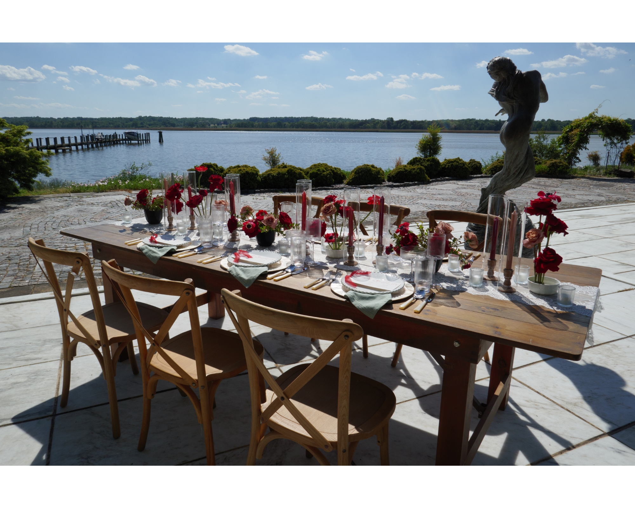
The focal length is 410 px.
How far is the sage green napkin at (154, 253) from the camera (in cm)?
243.4
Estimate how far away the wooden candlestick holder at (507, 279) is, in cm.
185.7
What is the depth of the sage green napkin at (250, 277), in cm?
203.5
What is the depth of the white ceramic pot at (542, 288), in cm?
180.8
